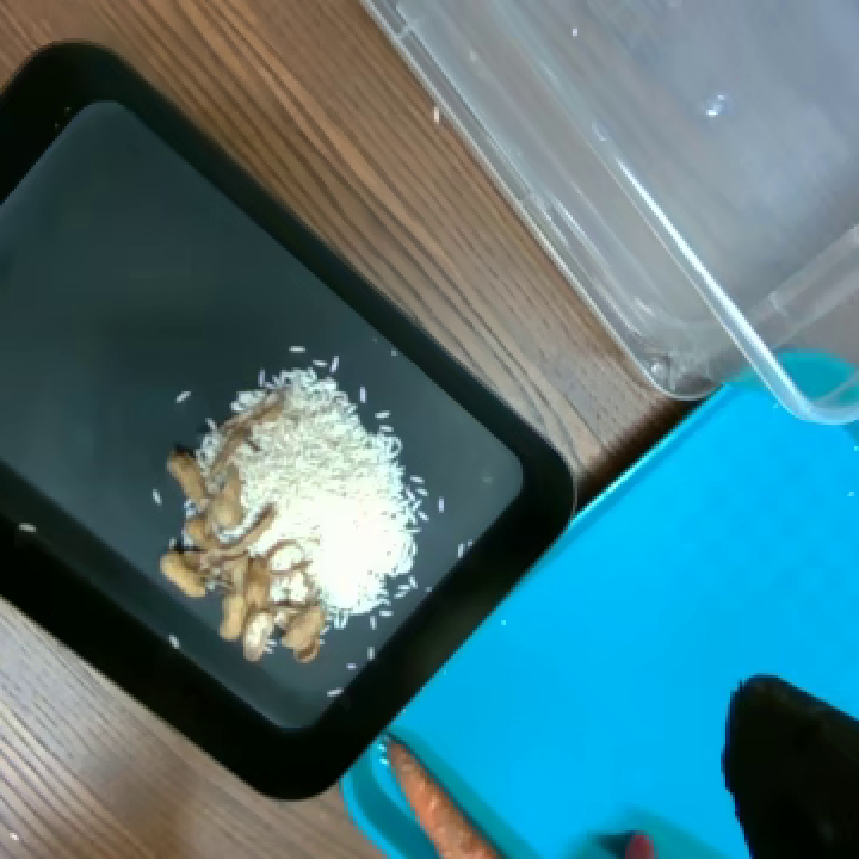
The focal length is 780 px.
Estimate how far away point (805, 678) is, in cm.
37.3
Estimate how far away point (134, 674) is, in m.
0.330
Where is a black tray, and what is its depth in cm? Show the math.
Position in the image: (89, 277)
Endpoints: (25, 610), (331, 253)
Apparent size = √((331 - 25)² + (610 - 253)²) = 470 px
Actual size ≈ 19.3 cm
Distance = focal length × actual size / apparent size = 780 × 19.3 / 470 = 32.0 cm
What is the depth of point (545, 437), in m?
0.326
